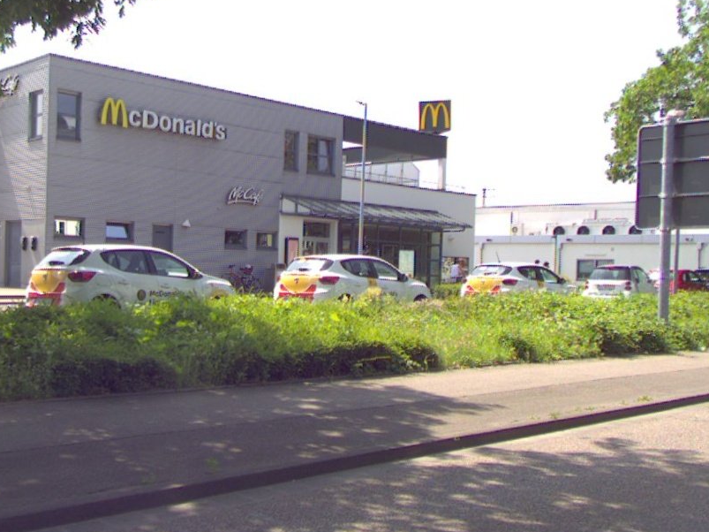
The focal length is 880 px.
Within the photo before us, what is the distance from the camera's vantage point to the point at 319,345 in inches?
465

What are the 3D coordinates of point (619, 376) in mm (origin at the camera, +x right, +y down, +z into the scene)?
(3852, 1609, 14038)

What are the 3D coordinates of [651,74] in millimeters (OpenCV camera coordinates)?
(10201, -6474, 33618)

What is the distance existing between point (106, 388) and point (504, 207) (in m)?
73.7

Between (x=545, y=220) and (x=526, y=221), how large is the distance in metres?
1.44

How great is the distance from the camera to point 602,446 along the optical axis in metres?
9.04

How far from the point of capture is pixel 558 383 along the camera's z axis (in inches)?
506

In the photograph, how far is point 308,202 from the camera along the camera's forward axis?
1509 inches

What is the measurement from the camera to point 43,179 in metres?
28.2

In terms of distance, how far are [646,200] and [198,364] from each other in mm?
14548

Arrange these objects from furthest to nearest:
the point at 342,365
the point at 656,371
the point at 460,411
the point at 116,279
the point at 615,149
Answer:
the point at 615,149, the point at 656,371, the point at 116,279, the point at 342,365, the point at 460,411

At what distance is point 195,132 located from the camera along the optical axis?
3296 centimetres

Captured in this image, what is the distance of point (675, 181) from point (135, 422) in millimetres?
16560

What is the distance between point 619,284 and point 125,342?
22.0m

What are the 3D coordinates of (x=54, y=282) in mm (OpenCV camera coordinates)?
(-4848, 242, 13607)

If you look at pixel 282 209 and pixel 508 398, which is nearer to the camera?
pixel 508 398

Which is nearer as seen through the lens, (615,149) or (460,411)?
(460,411)

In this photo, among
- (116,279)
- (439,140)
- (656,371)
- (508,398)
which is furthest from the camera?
(439,140)

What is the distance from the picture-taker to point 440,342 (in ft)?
47.9

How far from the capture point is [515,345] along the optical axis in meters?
15.7

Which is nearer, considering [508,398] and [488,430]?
[488,430]

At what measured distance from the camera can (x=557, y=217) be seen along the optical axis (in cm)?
7698

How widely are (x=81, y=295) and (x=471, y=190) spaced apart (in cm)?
3605
